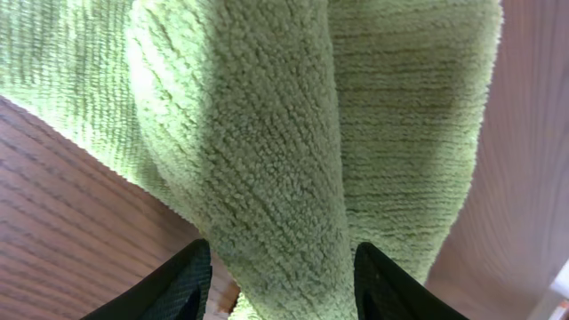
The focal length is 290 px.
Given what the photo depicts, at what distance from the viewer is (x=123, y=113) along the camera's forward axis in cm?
8.7

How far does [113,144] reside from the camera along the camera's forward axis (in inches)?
3.53

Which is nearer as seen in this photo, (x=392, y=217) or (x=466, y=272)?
(x=392, y=217)

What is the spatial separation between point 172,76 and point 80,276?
0.281 feet

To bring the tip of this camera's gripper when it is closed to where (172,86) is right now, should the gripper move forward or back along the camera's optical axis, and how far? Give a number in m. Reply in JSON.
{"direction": "back", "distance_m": 0.017}

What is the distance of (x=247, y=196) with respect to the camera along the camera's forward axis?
89mm

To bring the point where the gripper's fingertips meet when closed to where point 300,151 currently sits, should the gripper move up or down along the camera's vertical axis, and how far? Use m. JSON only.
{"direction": "up", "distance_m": 0.037}

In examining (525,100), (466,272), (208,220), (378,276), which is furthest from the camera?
(466,272)

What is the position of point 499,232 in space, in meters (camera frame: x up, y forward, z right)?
(-0.086, 0.333, 0.254)

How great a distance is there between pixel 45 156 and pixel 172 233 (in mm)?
53

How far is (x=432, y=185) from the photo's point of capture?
0.401 feet

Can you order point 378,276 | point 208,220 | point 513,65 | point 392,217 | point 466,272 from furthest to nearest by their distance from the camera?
point 466,272
point 513,65
point 392,217
point 208,220
point 378,276

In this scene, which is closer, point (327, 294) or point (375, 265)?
point (375, 265)

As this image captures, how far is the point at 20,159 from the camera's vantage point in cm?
8.7

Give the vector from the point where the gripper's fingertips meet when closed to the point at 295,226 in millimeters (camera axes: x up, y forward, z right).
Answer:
(13, 1, 5)

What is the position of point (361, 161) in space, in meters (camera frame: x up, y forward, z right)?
(-0.001, 0.124, 0.034)

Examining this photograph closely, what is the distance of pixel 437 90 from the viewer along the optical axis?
0.379 feet

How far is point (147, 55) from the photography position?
76 millimetres

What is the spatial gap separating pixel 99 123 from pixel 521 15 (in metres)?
0.279

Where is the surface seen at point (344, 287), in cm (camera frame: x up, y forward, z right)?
(-5.0, 11.2, 2.4)

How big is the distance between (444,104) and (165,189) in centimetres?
11.3

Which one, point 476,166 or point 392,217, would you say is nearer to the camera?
point 392,217

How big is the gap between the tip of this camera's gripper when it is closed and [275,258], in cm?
0.3

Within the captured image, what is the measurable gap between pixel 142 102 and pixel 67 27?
2.6cm

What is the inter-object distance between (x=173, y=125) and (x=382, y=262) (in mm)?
67

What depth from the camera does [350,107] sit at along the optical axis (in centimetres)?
12.3

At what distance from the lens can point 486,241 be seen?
12.62 inches
